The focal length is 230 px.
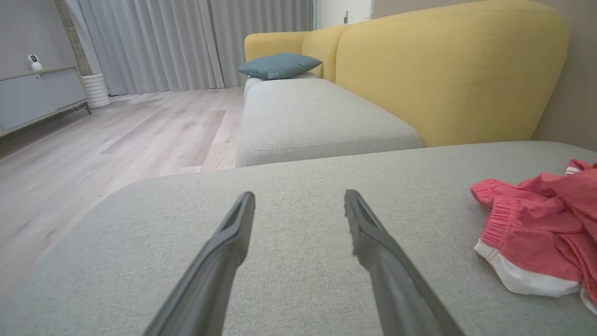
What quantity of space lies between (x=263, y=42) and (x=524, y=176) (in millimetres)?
2711

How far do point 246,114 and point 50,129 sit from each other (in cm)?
232.3

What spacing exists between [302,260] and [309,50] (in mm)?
2315

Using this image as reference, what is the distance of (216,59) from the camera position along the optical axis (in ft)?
10.618

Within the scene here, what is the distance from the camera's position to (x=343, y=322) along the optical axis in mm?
189

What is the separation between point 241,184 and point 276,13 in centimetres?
356.8

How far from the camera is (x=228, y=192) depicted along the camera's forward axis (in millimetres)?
361

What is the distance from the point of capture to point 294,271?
23.0 cm

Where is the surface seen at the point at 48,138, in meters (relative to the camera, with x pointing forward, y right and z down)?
(1.746, -2.029, -0.321)

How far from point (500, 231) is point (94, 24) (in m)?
4.372

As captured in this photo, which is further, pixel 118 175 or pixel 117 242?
pixel 118 175

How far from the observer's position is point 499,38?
0.507m

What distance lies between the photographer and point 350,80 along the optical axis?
50.65 inches

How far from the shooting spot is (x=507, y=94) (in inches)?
22.17

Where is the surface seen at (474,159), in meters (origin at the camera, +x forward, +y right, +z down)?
(0.418, 0.330, -0.034)

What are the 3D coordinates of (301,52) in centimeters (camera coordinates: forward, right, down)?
(254.6, 3.0, -141.8)

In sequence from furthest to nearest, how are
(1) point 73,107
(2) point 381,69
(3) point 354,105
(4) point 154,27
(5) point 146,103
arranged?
(4) point 154,27 > (5) point 146,103 > (1) point 73,107 > (2) point 381,69 > (3) point 354,105

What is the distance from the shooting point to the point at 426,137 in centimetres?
71.7

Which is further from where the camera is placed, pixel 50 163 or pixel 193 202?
pixel 50 163

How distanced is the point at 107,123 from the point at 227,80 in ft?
6.011

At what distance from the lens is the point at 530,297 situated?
19.6 cm

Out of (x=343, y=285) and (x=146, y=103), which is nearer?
(x=343, y=285)

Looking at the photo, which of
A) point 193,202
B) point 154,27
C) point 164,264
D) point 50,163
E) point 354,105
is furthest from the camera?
point 154,27
